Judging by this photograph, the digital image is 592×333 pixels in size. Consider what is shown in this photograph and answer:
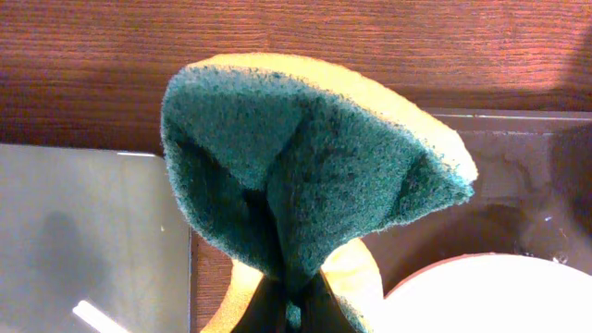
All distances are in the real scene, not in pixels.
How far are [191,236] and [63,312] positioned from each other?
11.1 cm

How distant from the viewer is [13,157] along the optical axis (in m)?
0.191

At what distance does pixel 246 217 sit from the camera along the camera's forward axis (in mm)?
86

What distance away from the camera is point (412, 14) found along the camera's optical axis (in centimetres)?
18.9

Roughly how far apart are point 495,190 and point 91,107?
0.917 feet

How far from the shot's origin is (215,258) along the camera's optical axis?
214 mm

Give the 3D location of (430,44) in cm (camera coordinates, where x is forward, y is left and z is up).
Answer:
(19.3, -8.7, 7.9)

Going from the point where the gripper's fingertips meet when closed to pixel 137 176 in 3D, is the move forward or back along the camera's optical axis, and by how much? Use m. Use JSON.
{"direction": "forward", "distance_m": 0.102}

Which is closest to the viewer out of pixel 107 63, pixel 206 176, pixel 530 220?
pixel 206 176

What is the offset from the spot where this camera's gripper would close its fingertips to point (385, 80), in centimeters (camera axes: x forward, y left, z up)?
(10.0, -5.9, 9.0)

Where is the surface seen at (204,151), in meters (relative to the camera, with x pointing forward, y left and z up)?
(0.078, 0.024, 0.004)

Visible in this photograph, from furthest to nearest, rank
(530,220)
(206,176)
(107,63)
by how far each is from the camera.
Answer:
(530,220) → (107,63) → (206,176)

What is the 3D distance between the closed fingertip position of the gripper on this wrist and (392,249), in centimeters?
14.4

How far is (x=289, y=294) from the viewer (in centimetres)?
6.9

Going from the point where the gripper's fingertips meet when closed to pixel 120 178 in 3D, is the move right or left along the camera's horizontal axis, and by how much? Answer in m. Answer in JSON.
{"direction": "left", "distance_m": 0.115}

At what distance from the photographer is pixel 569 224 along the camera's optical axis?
221 mm

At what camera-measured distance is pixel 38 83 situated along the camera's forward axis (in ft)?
0.611

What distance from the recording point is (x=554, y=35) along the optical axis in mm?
195

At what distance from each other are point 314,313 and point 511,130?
21.0 centimetres

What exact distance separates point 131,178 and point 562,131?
0.295 m

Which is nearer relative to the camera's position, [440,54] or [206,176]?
[206,176]

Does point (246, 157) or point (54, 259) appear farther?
point (54, 259)

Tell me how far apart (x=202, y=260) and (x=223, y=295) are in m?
0.032

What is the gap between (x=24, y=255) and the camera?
0.205 meters

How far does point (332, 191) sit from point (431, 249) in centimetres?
17.9

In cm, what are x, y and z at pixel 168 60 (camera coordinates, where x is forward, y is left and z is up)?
(18.7, 8.0, 6.7)

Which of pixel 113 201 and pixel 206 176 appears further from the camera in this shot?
pixel 113 201
